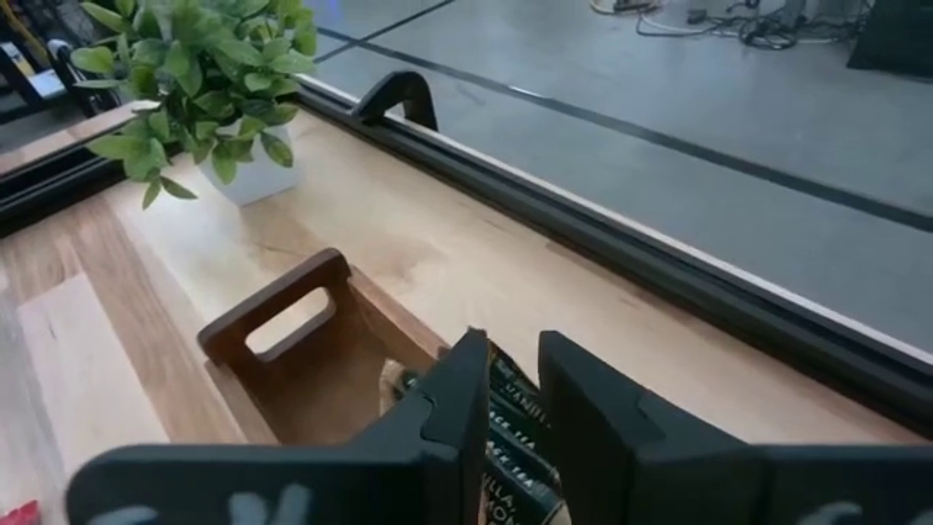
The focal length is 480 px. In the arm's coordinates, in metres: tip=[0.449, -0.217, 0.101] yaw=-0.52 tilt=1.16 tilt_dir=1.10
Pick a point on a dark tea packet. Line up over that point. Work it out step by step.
Dark tea packet: at (509, 436)
Where the gripper would land: (520, 438)
Gap right in the picture ≈ -0.003 m
Gap up in the picture ≈ 0.001 m
Picture right, in the arm's axes = (cos(yaw), sin(yaw)) = (cos(-0.52), sin(-0.52)) = (0.868, -0.497)
Picture up, in the arm's axes = (-sin(yaw), cos(yaw)) = (0.497, 0.868)
Move = gap right × picture right + gap up × picture up = -0.003 × (0.868, -0.497) + 0.001 × (0.497, 0.868) = (-0.002, 0.002) m
New position = tip + move = (0.449, -0.217) + (-0.002, 0.002) = (0.447, -0.215) m
Length of the move = √((-0.002)² + 0.002²) = 0.003 m
Lined up to begin with (within 0.02 m)? 0.003 < 0.02, so yes
